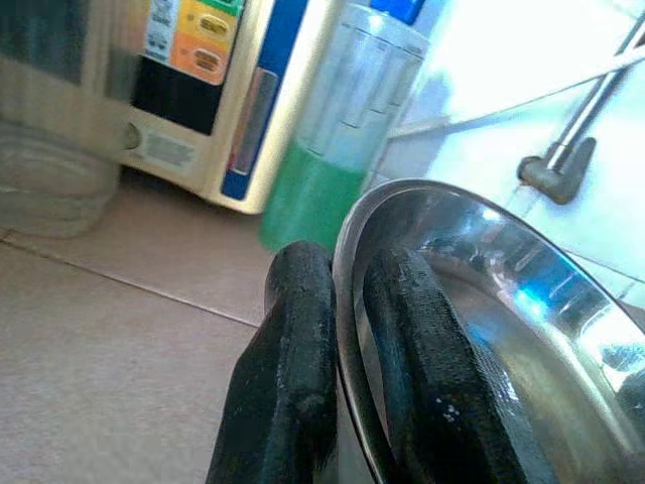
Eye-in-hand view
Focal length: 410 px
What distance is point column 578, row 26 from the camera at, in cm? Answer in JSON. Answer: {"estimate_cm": 39.4}
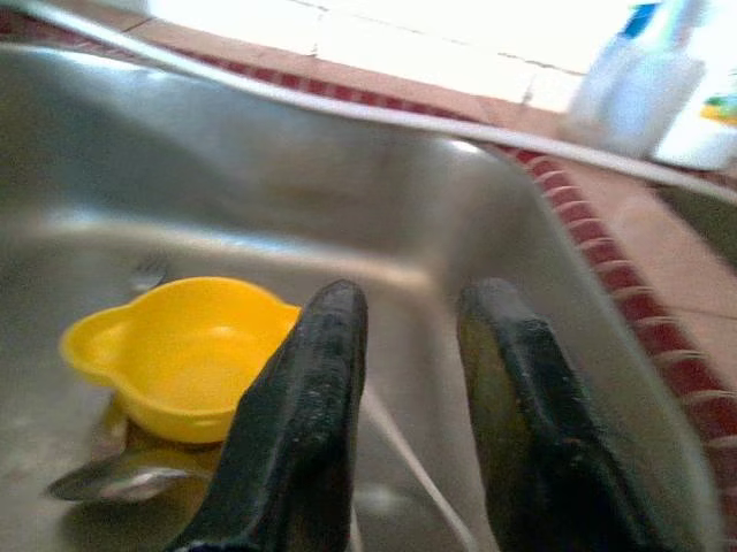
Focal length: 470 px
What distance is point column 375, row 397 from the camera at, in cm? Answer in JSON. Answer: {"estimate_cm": 31.3}
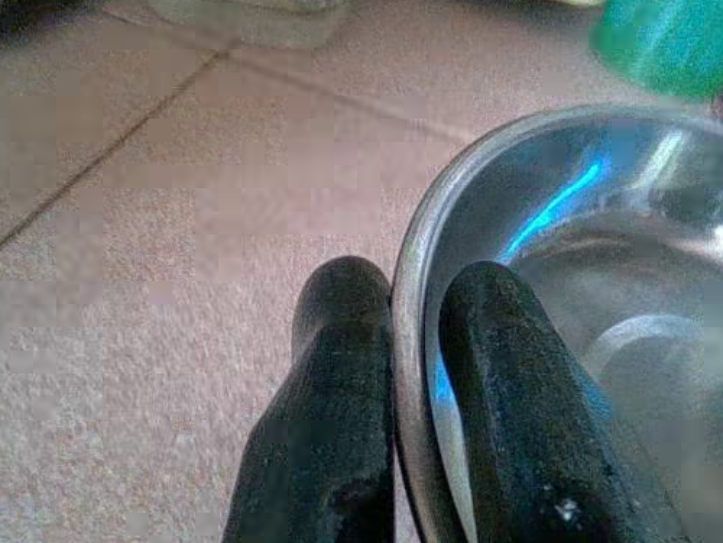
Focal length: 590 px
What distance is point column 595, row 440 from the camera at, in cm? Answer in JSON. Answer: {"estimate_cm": 5.9}
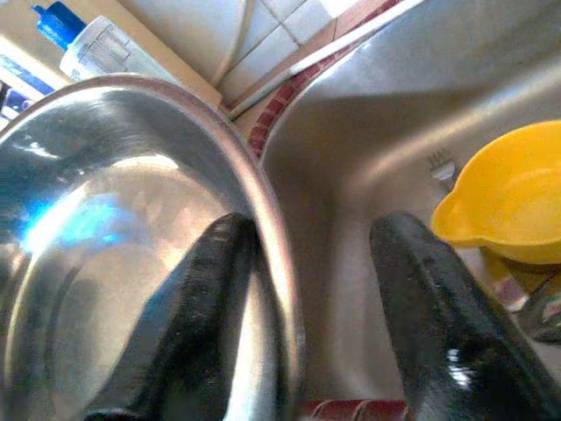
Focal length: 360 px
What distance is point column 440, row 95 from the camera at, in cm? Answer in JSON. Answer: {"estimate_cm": 35.3}
